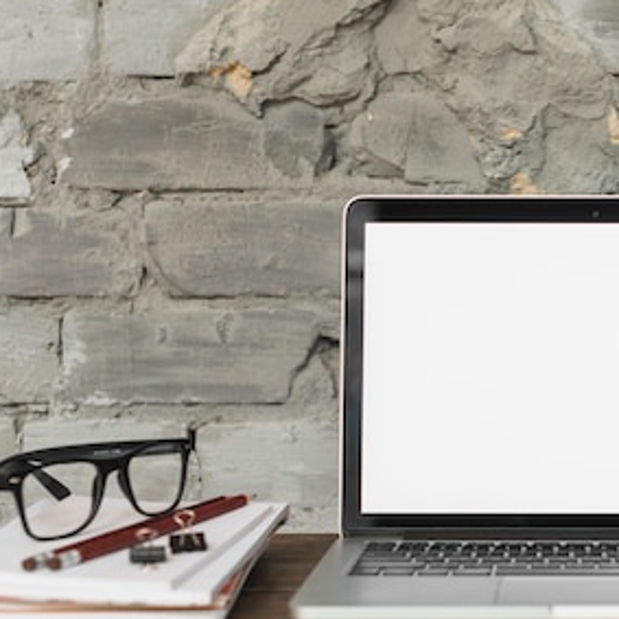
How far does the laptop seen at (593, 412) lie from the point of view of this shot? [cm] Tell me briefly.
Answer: Close to 118.6 cm.
